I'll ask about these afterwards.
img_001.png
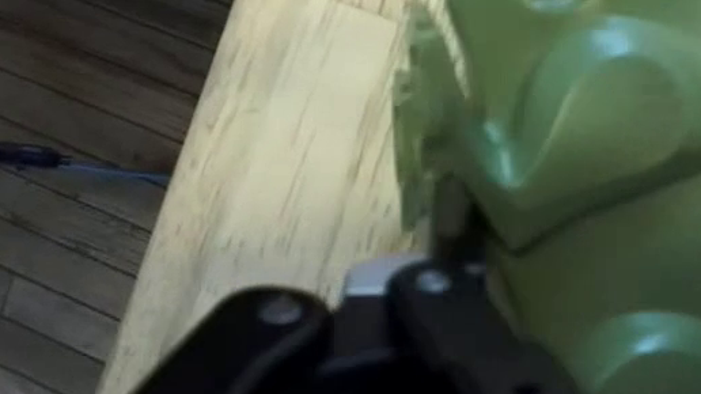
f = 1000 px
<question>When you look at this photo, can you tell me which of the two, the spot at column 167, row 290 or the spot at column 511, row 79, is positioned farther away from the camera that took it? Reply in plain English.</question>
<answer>Measured from the camera, the farther of the spot at column 167, row 290 and the spot at column 511, row 79 is the spot at column 167, row 290.</answer>
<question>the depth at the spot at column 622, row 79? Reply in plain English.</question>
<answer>The range from the camera to the spot at column 622, row 79 is 13.5 cm.</answer>
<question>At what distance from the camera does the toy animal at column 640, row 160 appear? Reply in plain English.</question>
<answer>The image puts the toy animal at column 640, row 160 at a depth of 13.7 cm.</answer>
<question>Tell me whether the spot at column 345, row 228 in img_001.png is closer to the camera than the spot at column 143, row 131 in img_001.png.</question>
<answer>Yes</answer>
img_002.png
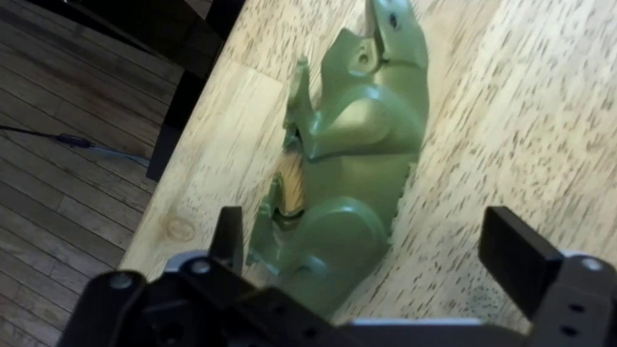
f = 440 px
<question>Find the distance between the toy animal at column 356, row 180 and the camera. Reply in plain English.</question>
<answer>The scene depth at the toy animal at column 356, row 180 is 16.8 cm.</answer>
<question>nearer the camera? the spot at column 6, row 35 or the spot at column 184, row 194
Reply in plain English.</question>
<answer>Between the spot at column 6, row 35 and the spot at column 184, row 194, the one more in the foreground is the spot at column 184, row 194.</answer>
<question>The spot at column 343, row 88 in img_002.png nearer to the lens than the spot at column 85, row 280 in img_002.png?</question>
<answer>Yes</answer>
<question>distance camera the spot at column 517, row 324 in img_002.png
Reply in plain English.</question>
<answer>Seen from the camera, the spot at column 517, row 324 in img_002.png lies at a depth of 20.6 cm.</answer>
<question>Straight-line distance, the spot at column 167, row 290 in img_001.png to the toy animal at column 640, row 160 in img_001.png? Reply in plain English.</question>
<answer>The 3D distance between the spot at column 167, row 290 in img_001.png and the toy animal at column 640, row 160 in img_001.png comes to 11.1 cm.</answer>
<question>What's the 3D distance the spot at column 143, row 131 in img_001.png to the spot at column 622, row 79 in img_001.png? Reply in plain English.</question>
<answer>Measured point to point, the spot at column 143, row 131 in img_001.png and the spot at column 622, row 79 in img_001.png are 102.6 cm apart.</answer>
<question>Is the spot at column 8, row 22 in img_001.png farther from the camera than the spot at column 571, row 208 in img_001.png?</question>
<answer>Yes</answer>
